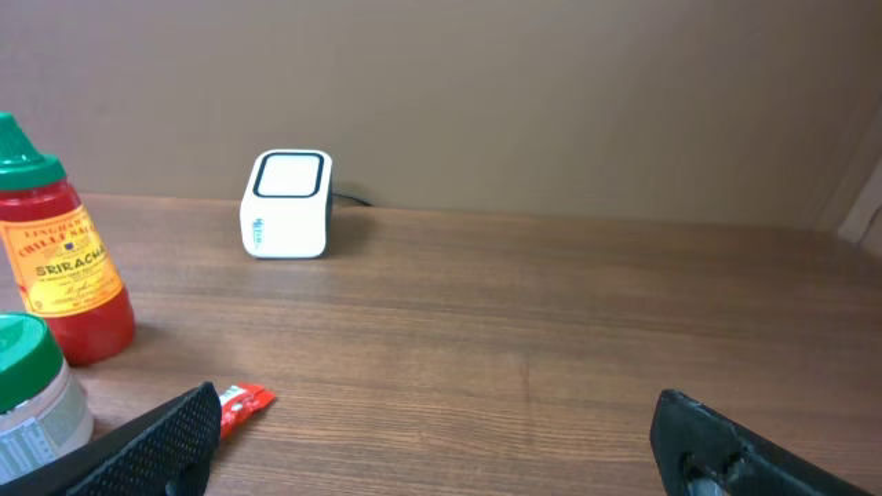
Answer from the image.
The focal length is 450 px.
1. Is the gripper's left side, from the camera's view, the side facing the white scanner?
Yes
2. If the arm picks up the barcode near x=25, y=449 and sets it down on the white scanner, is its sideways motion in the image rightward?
Yes
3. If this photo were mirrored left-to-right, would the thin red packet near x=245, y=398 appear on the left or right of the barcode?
Left
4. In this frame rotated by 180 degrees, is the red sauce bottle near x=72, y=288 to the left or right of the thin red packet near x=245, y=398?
Right
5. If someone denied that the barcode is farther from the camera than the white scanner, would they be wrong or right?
Right
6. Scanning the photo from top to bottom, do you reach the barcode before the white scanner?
No
